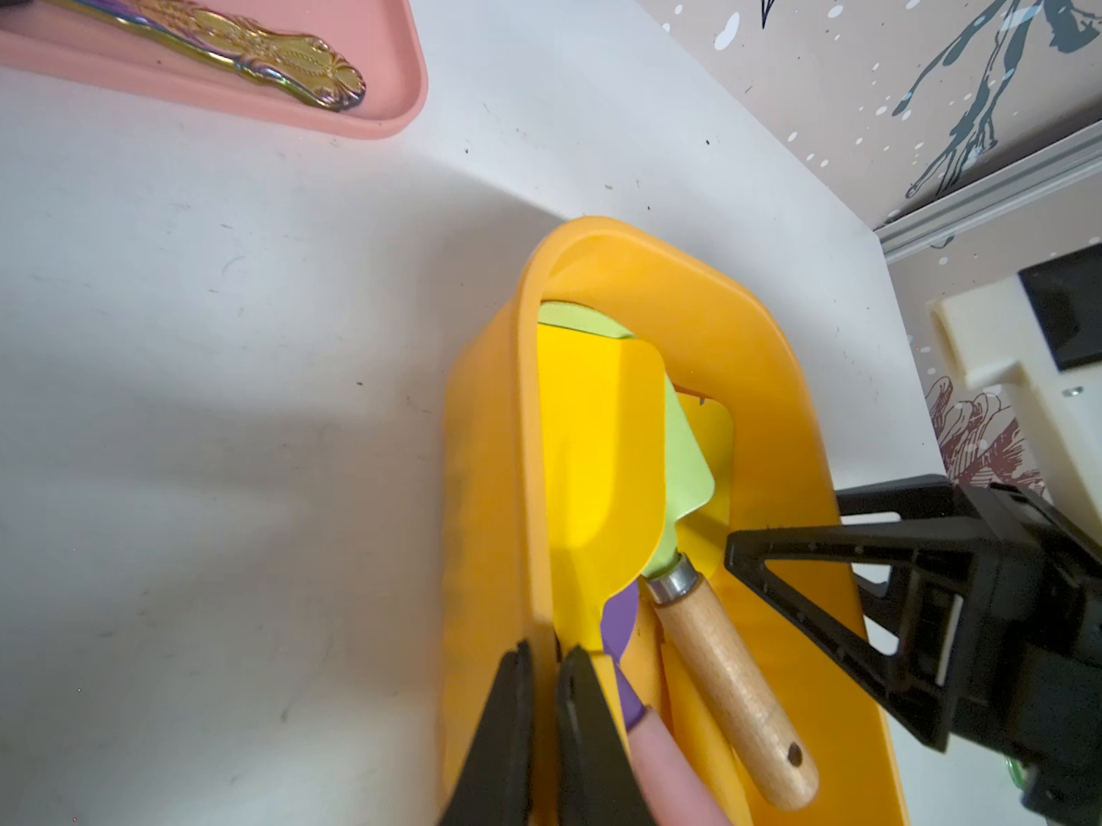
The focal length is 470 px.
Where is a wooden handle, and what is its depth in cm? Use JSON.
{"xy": [694, 619], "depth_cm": 16.8}
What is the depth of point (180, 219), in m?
0.130
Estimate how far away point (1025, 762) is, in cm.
12.4
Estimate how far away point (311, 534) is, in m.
0.130
